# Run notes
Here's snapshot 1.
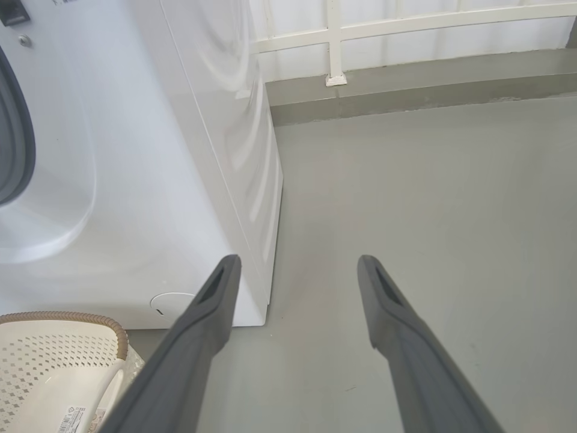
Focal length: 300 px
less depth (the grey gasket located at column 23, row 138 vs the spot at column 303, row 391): grey gasket located at column 23, row 138
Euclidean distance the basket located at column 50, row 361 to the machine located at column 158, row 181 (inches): 16
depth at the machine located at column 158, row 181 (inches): 10
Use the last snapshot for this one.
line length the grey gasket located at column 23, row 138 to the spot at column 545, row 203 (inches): 31
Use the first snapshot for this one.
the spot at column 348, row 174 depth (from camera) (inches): 29
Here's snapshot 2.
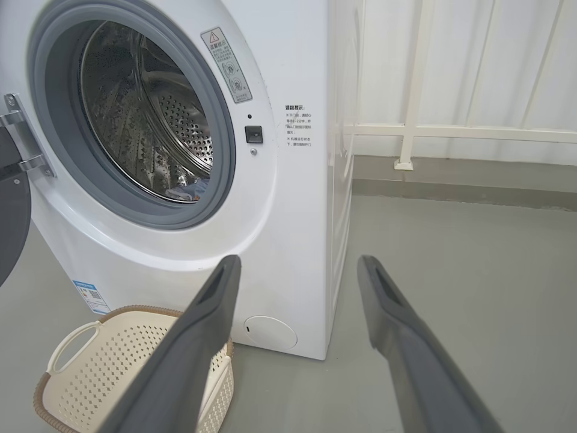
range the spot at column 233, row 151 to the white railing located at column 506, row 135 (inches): 40
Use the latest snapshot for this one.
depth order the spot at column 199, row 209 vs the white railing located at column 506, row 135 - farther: white railing located at column 506, row 135
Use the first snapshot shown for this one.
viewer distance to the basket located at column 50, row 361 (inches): 18
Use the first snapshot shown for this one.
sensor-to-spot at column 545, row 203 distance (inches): 22
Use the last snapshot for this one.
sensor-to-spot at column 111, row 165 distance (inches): 20
